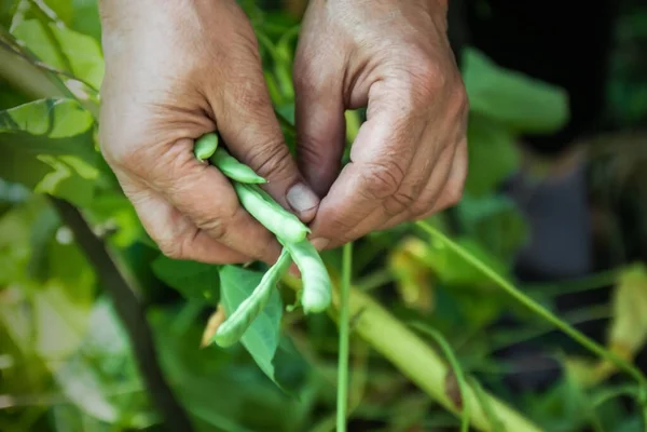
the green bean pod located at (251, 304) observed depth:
430 mm
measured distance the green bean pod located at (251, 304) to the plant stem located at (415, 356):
235 mm
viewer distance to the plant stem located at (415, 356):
645 mm
